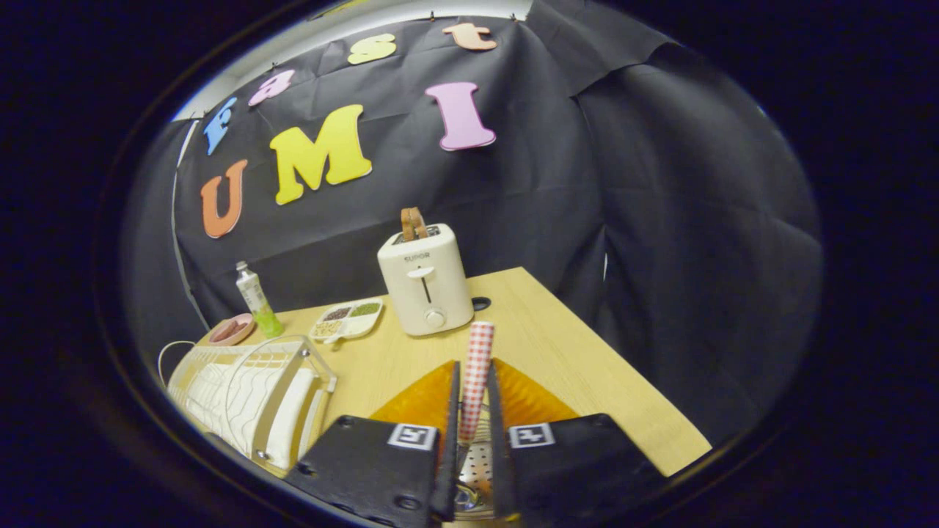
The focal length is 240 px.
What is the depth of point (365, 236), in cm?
58.1
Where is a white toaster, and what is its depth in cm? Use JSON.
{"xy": [419, 262], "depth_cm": 31.4}
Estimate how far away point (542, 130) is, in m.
0.56
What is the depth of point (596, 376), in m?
0.22
